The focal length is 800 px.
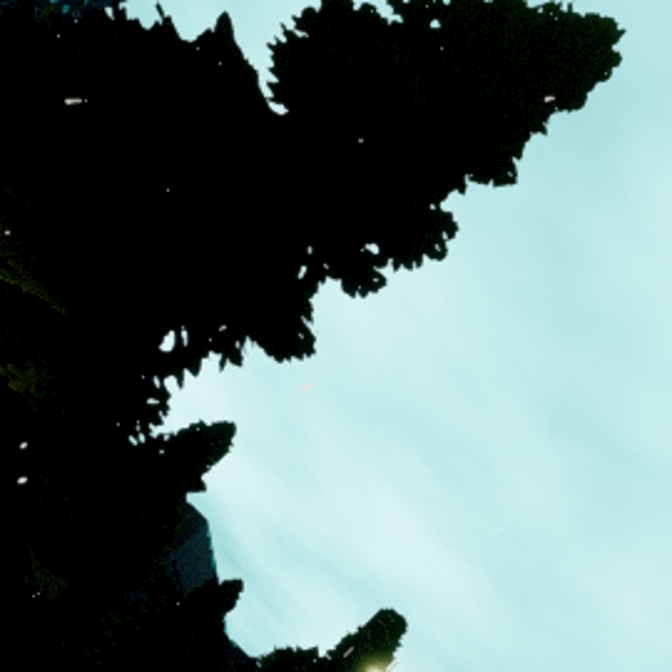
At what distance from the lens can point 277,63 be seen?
428 inches

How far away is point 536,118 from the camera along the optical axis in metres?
14.3

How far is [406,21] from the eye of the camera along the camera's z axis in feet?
41.7

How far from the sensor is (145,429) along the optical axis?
8569 mm

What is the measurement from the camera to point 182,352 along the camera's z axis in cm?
1047

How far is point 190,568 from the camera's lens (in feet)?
155

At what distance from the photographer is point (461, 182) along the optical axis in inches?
521
